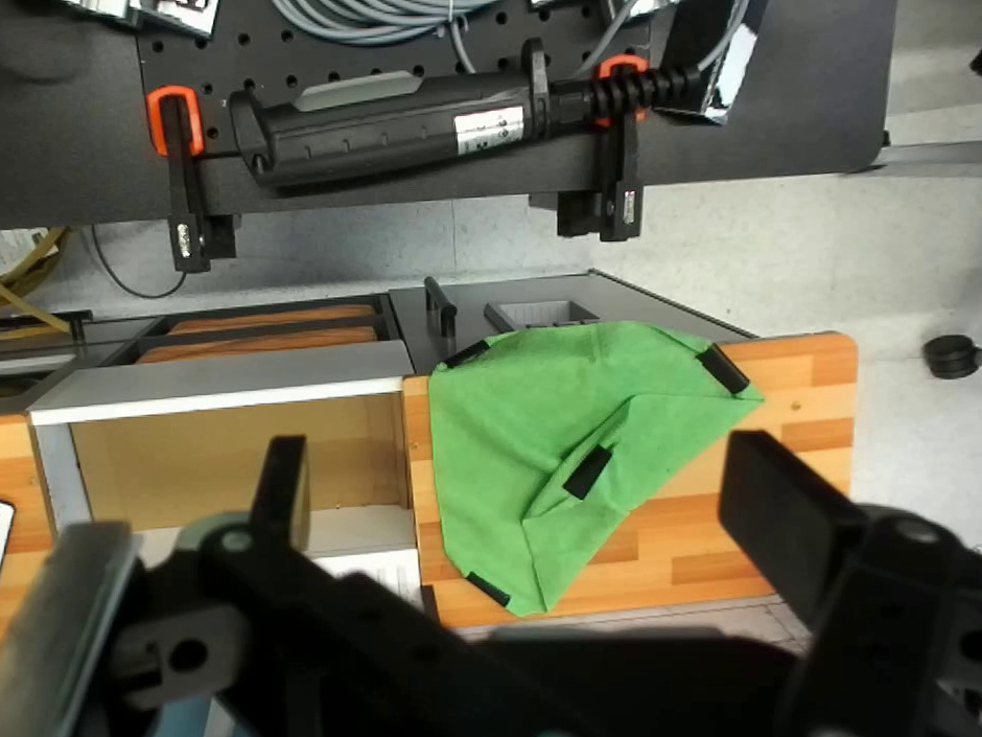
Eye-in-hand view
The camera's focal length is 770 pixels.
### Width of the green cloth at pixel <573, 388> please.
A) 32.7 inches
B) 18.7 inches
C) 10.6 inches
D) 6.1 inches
C

